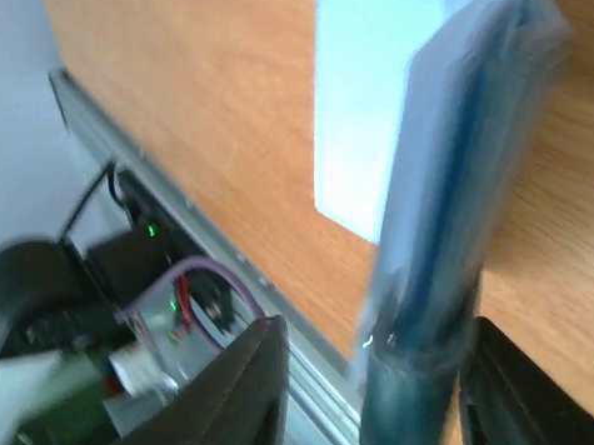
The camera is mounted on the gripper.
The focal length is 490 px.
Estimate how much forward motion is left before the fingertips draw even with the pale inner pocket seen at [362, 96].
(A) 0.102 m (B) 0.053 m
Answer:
A
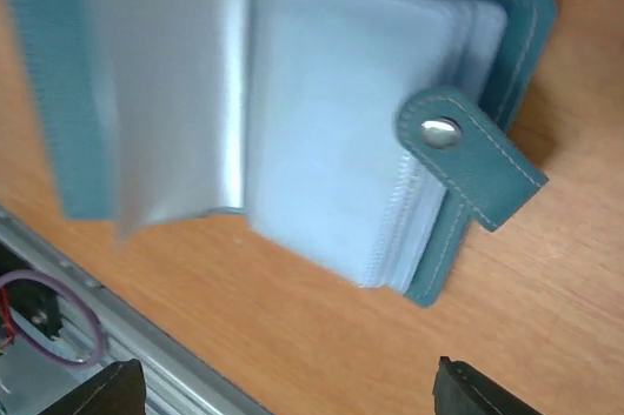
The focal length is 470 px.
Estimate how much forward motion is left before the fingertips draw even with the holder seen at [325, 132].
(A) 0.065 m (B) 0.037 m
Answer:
A
